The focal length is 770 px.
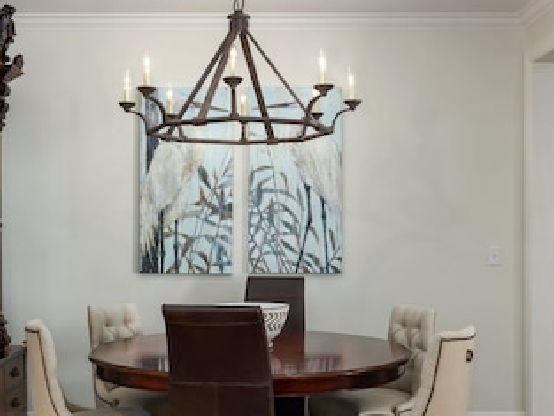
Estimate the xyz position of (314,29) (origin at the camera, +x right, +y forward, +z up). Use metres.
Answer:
(0.23, 4.97, 1.12)

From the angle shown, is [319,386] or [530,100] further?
[530,100]

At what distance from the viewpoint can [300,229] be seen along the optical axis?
4858mm

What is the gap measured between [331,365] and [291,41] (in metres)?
2.61

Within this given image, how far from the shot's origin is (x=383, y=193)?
16.2 ft

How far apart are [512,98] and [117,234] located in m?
2.64

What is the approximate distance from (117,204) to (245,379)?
252cm

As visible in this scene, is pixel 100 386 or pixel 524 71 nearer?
pixel 100 386

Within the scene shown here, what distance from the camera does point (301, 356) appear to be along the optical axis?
126 inches

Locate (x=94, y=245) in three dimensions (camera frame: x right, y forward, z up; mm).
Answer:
(-1153, 4810, -235)

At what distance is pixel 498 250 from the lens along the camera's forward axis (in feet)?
16.4

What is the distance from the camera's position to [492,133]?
5029mm

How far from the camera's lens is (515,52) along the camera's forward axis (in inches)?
200

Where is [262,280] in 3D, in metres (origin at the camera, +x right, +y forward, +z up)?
(-0.08, 4.34, -0.41)

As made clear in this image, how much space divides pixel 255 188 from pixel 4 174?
159cm

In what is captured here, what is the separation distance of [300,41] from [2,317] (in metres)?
2.50

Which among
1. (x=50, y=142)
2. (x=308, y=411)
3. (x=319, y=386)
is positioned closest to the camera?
(x=319, y=386)

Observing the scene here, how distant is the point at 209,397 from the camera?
257 centimetres

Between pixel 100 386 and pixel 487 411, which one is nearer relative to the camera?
pixel 100 386

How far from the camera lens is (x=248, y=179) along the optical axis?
486 cm

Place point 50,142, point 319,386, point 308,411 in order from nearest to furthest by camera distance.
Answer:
1. point 319,386
2. point 308,411
3. point 50,142

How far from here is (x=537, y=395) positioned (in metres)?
4.82

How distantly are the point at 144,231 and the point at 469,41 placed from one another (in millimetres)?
2384
